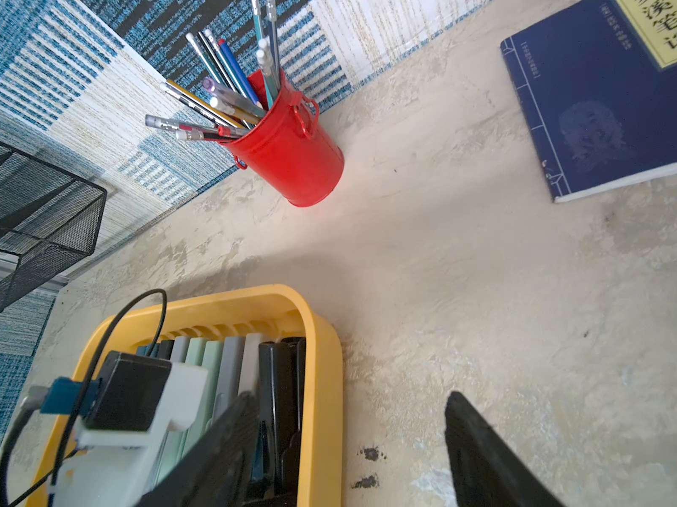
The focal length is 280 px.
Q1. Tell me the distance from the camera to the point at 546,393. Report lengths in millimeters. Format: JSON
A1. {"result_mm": 179}

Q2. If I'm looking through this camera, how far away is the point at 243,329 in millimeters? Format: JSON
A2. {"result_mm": 319}

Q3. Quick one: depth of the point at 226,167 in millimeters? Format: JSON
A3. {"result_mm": 520}

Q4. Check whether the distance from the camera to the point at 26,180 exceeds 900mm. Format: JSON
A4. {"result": false}

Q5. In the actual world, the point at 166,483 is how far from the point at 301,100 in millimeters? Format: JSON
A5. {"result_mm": 286}

